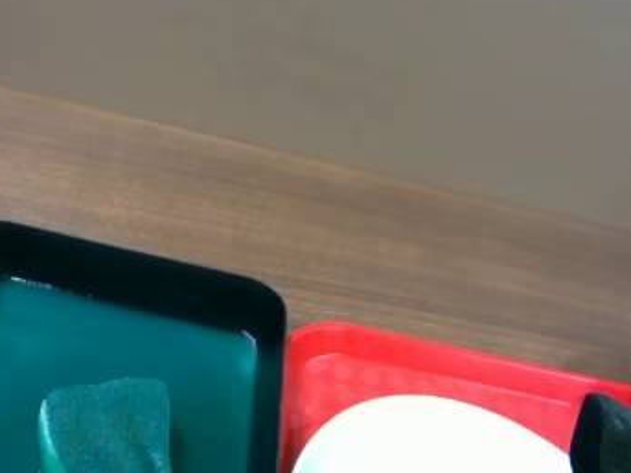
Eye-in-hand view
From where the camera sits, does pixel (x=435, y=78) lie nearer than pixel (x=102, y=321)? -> No
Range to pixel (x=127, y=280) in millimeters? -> Roughly 341 mm from the viewpoint.
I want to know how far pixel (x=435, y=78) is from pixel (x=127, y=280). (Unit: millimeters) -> Just about 377 mm.
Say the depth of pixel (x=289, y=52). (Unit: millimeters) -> Pixel (x=289, y=52) sits about 563 mm away.
